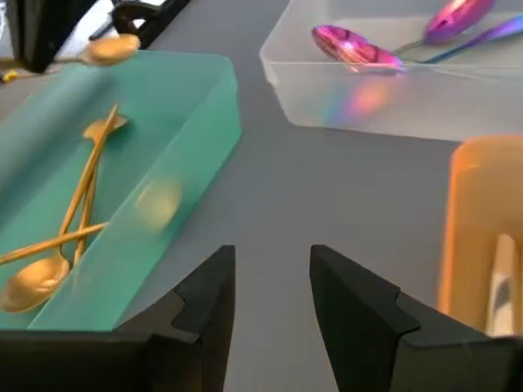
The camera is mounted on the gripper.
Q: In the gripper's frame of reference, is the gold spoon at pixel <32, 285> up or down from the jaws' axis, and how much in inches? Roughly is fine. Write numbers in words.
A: Four inches down.
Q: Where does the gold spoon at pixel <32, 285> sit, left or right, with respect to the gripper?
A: Left.
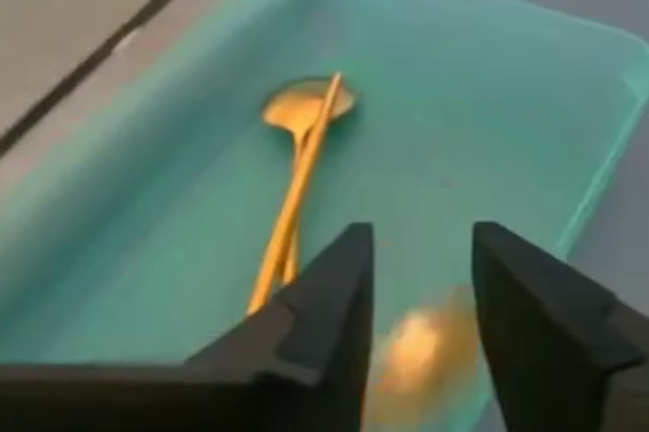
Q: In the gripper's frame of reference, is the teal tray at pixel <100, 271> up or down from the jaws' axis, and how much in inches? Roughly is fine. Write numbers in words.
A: Four inches down.
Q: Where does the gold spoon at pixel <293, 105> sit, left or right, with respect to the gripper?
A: Left.
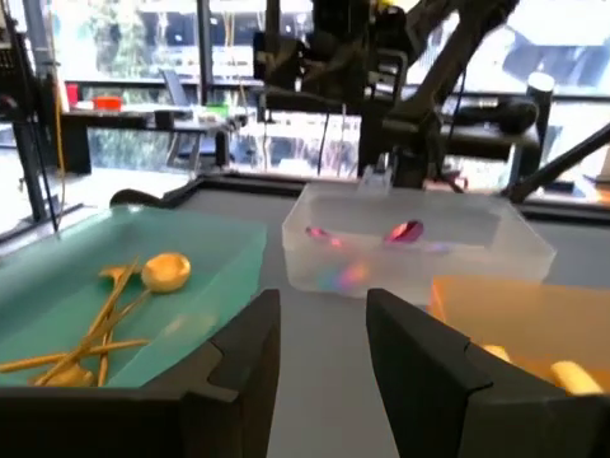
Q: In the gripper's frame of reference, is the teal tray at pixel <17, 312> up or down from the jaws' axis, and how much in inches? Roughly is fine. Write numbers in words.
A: Five inches down.
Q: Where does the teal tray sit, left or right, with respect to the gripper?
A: Left.
